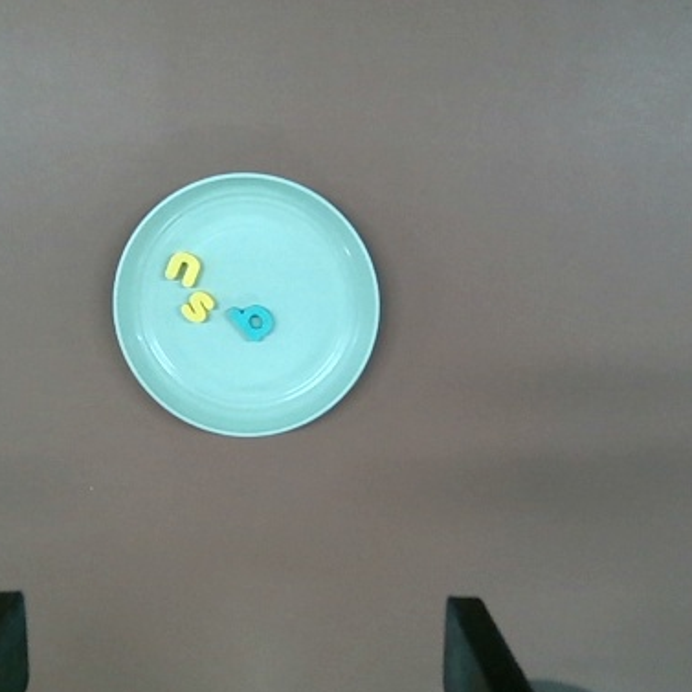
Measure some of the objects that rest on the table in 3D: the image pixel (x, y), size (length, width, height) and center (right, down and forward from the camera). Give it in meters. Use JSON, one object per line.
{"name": "light blue plate", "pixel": [215, 245], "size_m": [0.194, 0.192, 0.021], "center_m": [-0.076, -0.029, 0.541]}

